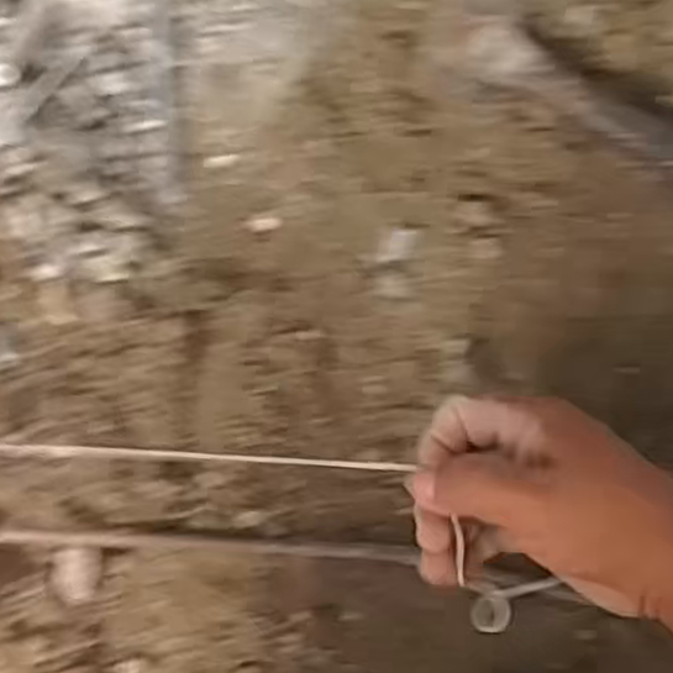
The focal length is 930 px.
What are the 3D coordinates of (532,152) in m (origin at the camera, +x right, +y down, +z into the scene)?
(0.100, -0.091, 0.488)

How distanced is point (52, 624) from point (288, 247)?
0.22 meters

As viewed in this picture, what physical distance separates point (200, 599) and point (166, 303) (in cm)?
15.0

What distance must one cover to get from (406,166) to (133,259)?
145mm

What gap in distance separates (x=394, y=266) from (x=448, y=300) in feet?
0.11

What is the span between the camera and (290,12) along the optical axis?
1.583 feet

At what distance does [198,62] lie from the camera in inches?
18.98

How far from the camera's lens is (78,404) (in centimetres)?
46.2

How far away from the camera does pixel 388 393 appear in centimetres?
48.0

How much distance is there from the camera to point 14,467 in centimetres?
45.8

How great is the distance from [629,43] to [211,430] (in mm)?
283

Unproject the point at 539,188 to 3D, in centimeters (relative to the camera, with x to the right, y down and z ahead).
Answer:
(10.4, -7.4, 49.0)

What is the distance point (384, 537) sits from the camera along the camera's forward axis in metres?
0.48

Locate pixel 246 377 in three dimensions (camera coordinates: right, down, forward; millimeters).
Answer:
(-45, 22, 469)

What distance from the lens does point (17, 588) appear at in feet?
1.48

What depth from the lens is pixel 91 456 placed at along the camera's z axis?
456mm

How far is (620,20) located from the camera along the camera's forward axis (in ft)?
1.60

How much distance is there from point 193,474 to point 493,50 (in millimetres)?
252
